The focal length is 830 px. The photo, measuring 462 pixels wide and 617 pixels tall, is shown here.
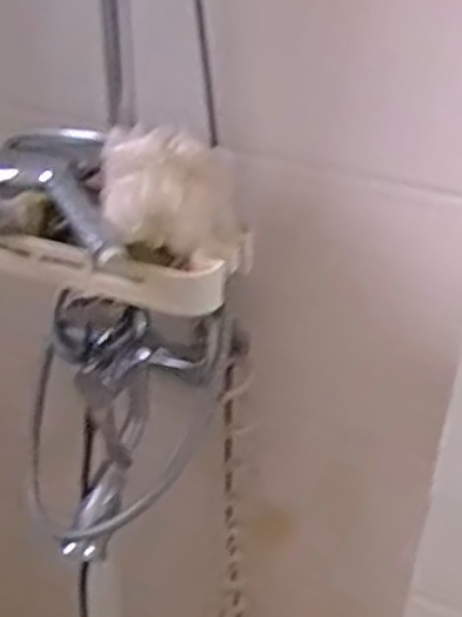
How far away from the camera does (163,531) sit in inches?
46.43

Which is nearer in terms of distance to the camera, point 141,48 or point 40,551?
point 141,48

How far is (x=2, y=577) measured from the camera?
63.83 inches

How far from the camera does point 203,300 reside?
72.4 centimetres

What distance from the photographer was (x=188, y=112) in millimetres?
779

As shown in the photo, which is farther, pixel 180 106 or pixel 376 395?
pixel 376 395

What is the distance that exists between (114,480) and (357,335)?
1.061 ft

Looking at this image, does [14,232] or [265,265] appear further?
[265,265]

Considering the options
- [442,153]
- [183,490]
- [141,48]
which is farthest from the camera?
[183,490]

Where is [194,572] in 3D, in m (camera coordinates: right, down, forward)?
(-0.054, 0.395, 1.229)

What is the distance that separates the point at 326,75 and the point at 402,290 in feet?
0.78

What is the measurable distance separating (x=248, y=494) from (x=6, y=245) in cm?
42.1

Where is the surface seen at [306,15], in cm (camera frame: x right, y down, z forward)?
(7.0, -27.2, 77.5)

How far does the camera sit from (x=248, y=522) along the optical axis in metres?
1.01

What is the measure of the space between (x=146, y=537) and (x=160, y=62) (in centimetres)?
68.9

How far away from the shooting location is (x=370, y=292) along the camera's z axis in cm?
87.9

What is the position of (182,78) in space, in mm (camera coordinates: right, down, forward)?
(-43, -209, 764)

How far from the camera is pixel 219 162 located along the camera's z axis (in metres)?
0.73

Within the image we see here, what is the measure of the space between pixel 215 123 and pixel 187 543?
26.11 inches

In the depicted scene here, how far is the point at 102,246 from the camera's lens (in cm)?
67.3

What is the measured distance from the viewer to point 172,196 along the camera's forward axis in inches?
27.57

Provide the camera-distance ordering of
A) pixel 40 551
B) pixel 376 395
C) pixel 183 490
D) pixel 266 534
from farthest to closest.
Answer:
pixel 40 551, pixel 183 490, pixel 266 534, pixel 376 395

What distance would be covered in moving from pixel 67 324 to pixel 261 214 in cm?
25.1
